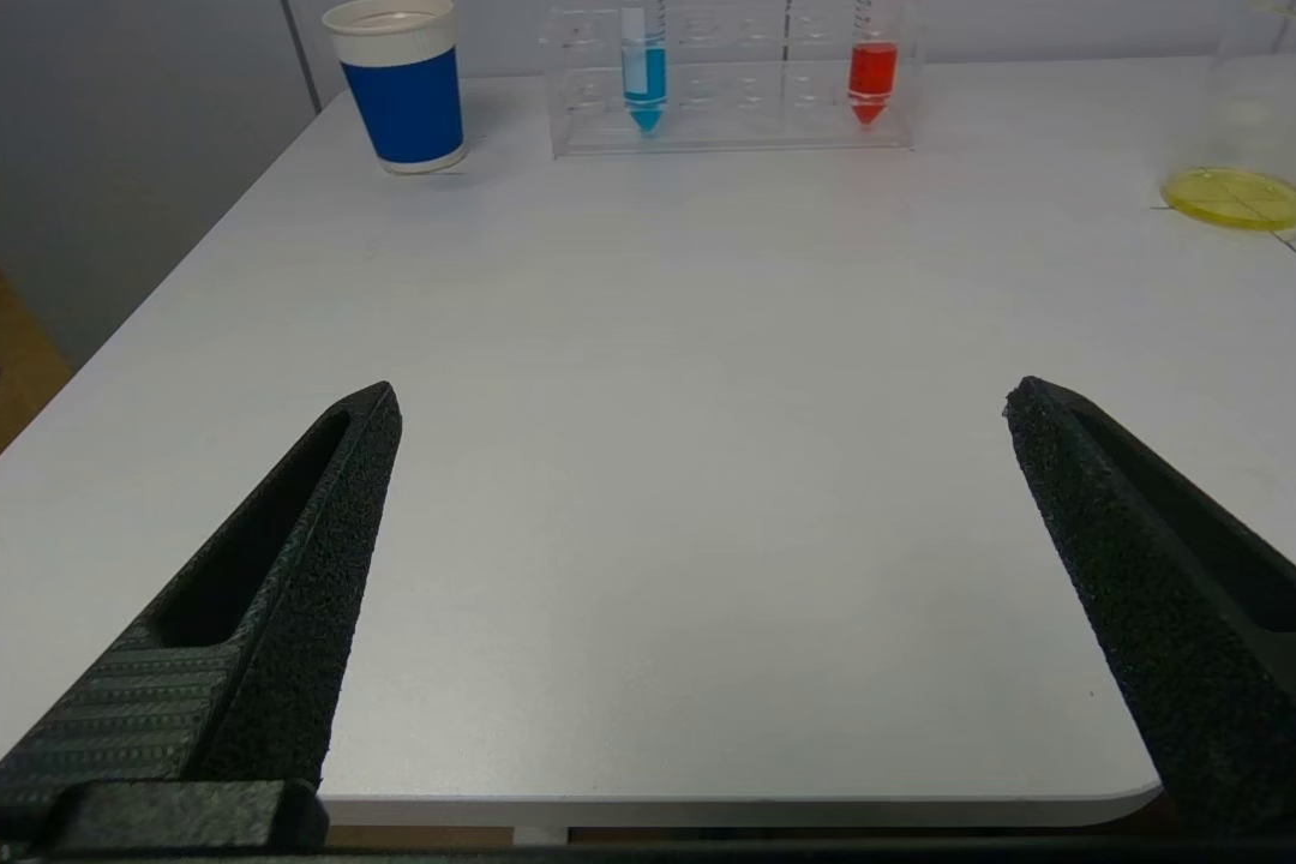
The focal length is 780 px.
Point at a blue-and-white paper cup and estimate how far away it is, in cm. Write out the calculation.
Pixel: (412, 103)
Opposite edges: (352, 89), (457, 81)
Size in pixels = √((457 − 352)² + (89 − 81)²) = 105 px
Real size ≈ 6.4 cm
Distance from the camera = focal length × real size ÷ size in pixels = 780 × 6.4 ÷ 105 = 47.5 cm
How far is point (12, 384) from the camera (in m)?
1.55
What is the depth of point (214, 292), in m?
0.42
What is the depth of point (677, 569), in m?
0.27
